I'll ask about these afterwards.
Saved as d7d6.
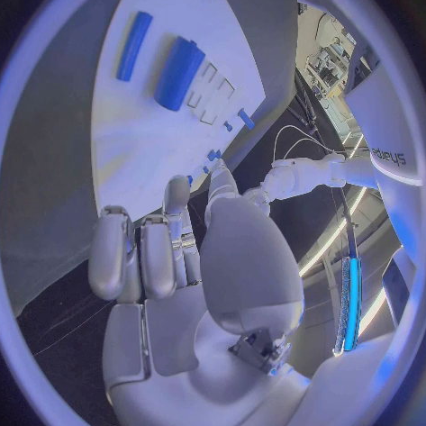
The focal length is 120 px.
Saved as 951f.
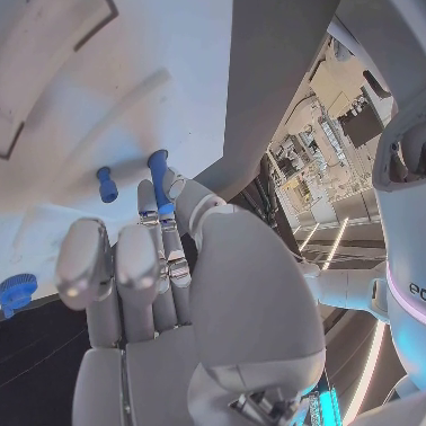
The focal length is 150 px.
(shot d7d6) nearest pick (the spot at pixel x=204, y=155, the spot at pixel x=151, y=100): spot at pixel x=151, y=100
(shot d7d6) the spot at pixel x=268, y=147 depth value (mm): 691
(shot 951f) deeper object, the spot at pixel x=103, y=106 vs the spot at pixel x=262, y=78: spot at pixel x=262, y=78
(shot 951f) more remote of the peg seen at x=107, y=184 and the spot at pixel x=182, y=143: spot at pixel x=182, y=143
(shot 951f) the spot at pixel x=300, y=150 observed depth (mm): 3236
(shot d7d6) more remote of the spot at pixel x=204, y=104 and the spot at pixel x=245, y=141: spot at pixel x=245, y=141
